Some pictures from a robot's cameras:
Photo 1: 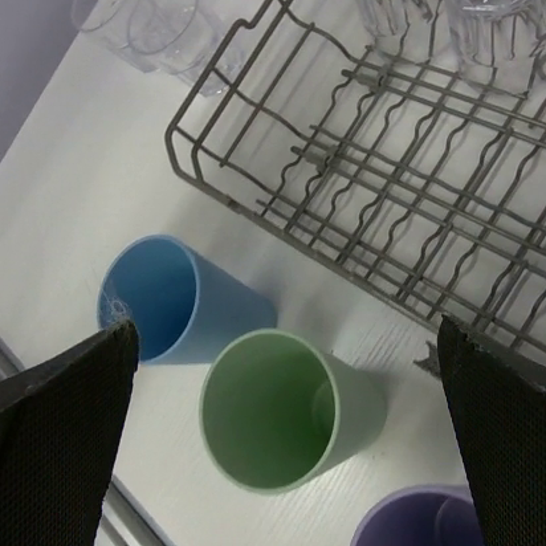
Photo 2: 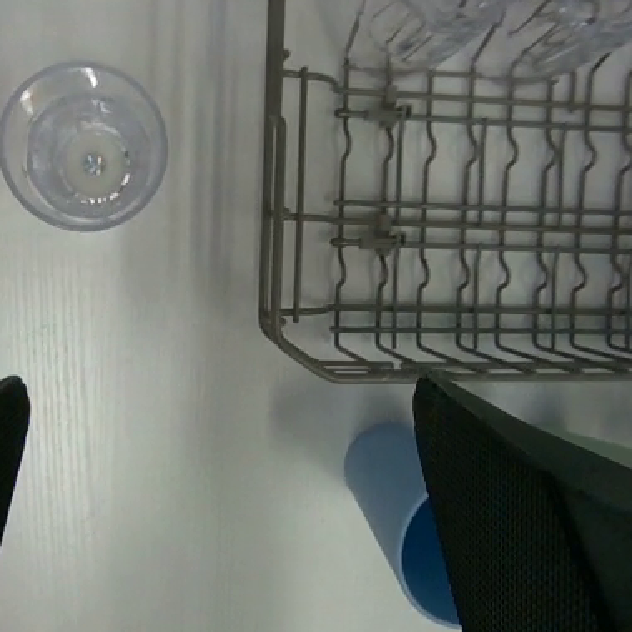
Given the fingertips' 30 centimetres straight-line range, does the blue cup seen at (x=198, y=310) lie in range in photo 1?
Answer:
yep
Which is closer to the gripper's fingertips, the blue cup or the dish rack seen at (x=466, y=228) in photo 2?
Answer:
the blue cup
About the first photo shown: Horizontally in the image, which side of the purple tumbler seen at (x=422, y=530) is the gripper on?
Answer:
left
